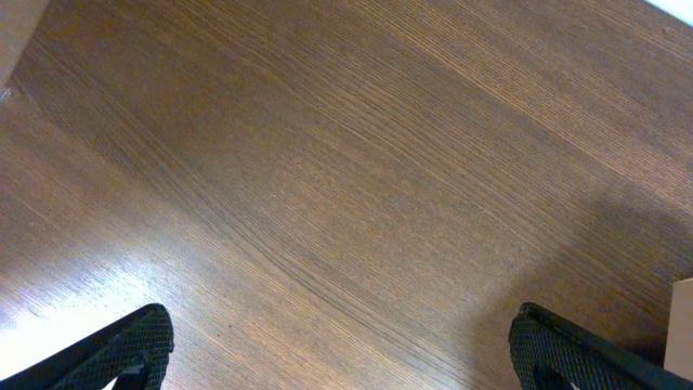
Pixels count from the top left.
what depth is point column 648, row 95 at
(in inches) approximately 13.2 inches
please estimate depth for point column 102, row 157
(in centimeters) approximately 39.0 centimeters
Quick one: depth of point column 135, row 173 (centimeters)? approximately 38.6 centimeters
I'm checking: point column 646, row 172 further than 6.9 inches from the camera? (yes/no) yes
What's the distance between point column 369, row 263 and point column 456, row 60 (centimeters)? approximately 22.4 centimeters
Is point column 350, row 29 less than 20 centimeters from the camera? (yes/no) no
